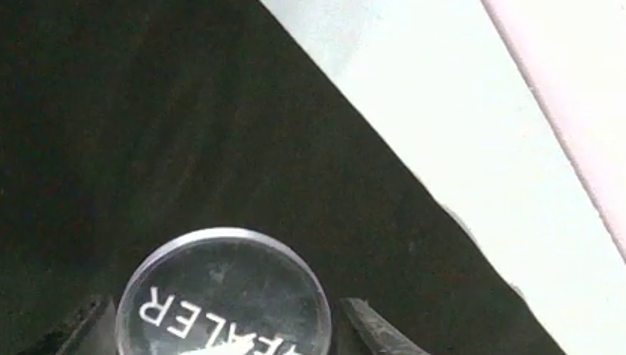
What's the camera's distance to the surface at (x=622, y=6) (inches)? approx. 9.4 inches
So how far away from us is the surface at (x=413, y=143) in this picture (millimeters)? approx. 242 millimeters
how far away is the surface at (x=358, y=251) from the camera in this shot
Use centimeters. approx. 22.7 centimeters
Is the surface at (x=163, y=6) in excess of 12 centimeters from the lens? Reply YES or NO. YES
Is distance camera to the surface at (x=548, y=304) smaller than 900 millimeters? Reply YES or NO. YES
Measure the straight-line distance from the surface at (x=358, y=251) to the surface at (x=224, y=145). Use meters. approx. 0.072 meters
